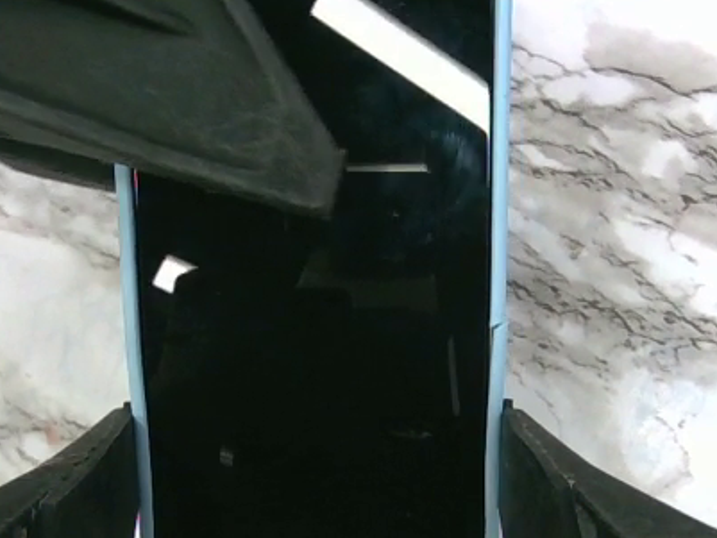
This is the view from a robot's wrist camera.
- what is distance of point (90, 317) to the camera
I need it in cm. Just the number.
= 30.6
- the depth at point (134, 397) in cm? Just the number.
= 13.7
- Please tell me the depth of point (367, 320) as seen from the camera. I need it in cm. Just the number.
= 13.5
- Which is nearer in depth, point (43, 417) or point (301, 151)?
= point (301, 151)
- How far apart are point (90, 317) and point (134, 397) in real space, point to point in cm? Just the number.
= 18.5
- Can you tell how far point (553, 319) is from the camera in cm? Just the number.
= 25.9
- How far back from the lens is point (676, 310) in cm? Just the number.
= 24.9
